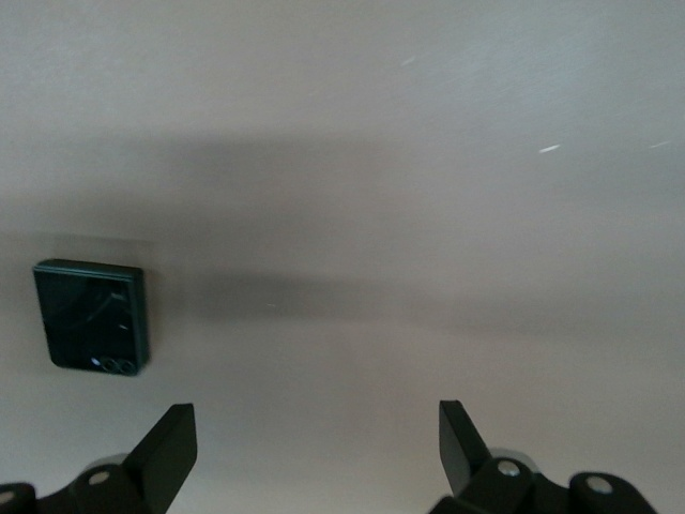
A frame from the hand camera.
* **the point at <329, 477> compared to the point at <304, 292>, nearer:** point at <304, 292>
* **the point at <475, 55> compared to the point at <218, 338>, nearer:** point at <475, 55>
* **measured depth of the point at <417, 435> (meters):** 0.319
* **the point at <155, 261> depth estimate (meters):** 0.289
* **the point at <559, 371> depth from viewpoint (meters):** 0.292
